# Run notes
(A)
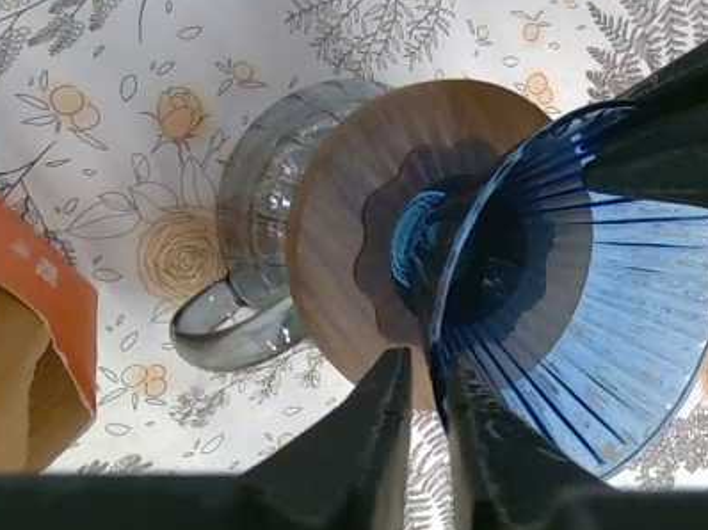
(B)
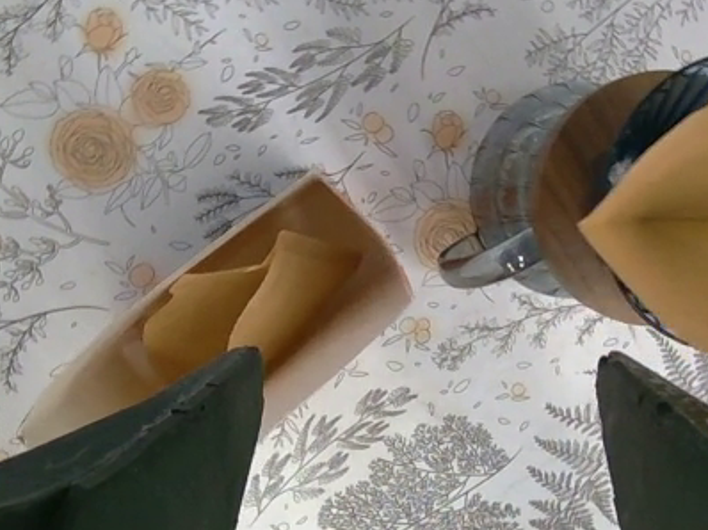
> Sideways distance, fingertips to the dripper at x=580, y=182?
5.6 cm to the right
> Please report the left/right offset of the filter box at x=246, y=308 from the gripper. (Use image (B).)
6.6 cm to the left
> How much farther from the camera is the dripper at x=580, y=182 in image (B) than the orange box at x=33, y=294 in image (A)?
10.1 cm
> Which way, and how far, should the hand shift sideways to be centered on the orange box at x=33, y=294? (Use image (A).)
9.0 cm to the left
